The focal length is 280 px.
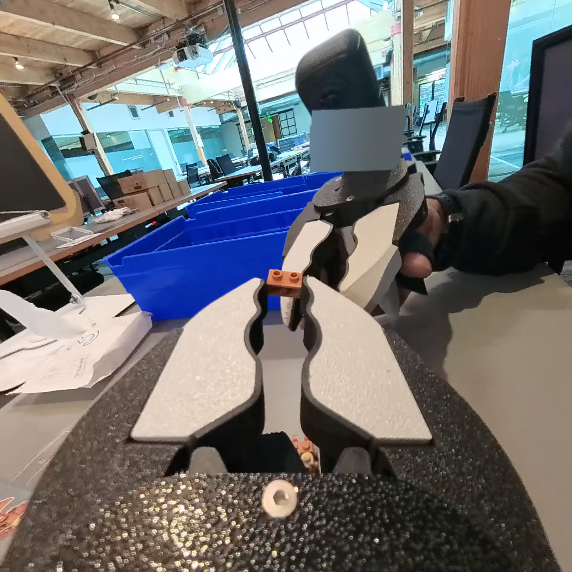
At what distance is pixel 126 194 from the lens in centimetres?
262.6

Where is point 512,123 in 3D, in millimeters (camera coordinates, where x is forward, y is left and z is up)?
(3708, -2809, 1984)

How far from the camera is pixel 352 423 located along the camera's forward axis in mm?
63

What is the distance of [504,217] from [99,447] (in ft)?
1.165

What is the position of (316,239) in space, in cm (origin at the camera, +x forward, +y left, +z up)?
(20.0, -2.1, 3.0)

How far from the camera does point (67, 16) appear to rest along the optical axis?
4.421 meters

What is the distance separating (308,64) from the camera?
17.9cm

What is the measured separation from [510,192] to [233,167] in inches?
201.91

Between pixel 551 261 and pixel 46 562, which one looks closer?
pixel 46 562

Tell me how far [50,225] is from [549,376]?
0.661m

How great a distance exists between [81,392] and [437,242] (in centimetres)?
38.9

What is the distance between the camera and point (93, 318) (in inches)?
17.80

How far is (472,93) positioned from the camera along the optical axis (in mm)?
1369

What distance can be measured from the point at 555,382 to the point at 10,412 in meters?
0.490

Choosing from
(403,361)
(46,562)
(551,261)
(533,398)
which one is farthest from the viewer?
(551,261)

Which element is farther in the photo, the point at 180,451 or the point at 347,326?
the point at 347,326

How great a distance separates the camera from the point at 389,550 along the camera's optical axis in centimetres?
4.0

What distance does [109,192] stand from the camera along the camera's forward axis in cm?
271.0

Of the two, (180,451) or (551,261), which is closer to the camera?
(180,451)

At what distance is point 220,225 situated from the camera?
1.745 feet

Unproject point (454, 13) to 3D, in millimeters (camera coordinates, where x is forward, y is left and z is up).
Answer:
(1352, -744, 1190)

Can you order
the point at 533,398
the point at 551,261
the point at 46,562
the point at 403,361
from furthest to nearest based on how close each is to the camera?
the point at 551,261
the point at 533,398
the point at 403,361
the point at 46,562

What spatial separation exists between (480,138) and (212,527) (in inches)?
40.37
